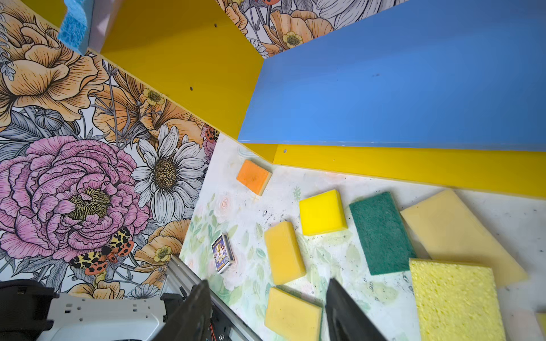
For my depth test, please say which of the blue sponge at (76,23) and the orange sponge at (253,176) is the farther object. orange sponge
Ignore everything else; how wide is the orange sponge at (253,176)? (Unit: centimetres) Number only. 6.6
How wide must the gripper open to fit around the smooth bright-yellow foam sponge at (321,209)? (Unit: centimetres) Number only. 8.7
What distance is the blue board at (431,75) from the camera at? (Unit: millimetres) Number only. 217
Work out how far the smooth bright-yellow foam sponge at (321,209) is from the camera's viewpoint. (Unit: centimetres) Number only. 38.1
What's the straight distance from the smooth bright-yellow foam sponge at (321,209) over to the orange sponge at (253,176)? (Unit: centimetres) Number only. 23.4
